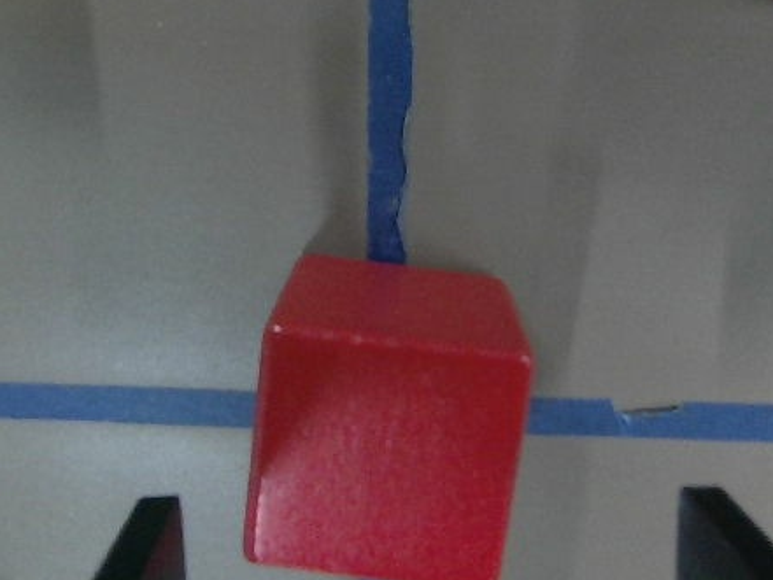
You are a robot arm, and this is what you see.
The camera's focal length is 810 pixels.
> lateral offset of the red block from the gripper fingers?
Left: 0.006 m.
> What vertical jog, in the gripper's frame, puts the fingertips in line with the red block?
Up: 0.032 m.
